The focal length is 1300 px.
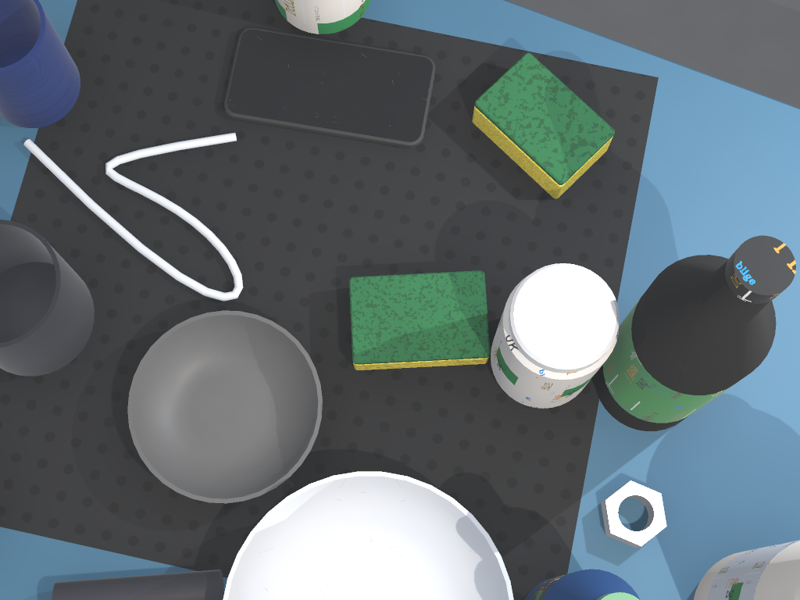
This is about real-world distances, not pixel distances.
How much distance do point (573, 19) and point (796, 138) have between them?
0.882m

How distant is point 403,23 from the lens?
3.228 feet

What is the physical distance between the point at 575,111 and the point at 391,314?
197 millimetres

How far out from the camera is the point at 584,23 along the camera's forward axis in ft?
5.904

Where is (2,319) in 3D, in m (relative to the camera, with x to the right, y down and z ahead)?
(-0.283, 0.014, 0.924)

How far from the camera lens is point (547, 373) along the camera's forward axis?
2.618 feet

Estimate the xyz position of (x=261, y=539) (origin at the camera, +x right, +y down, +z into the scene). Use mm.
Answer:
(-91, 157, 848)

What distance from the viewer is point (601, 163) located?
3.140ft

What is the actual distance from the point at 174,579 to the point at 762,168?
513 mm

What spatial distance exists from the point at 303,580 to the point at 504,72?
40.0cm

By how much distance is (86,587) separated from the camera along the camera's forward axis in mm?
860

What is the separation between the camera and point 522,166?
3.118 ft

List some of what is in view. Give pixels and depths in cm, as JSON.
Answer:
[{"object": "sponge", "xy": [419, 320], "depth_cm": 89.9}]

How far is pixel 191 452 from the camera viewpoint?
900mm

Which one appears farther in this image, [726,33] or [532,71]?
[726,33]

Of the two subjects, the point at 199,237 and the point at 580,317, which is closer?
the point at 580,317

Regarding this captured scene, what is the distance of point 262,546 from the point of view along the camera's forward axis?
852 millimetres

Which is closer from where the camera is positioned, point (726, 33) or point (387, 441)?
point (387, 441)
